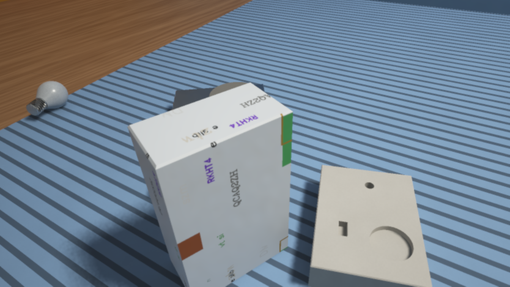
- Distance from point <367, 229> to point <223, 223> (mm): 79
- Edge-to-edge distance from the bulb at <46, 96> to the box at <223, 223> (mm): 201
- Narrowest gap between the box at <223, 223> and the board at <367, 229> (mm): 13
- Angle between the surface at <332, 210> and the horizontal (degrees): 0
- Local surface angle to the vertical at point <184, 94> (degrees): 90
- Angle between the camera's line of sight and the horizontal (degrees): 38
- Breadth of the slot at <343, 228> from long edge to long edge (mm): 5
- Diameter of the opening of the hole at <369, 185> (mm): 5
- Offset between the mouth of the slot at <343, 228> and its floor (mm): 4
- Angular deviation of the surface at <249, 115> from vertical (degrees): 90
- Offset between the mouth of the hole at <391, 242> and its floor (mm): 3
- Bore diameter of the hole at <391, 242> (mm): 21
